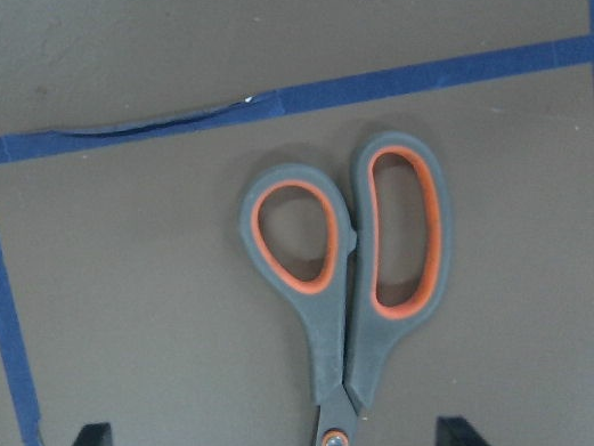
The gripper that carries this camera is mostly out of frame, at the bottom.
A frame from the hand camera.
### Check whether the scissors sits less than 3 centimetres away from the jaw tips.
no

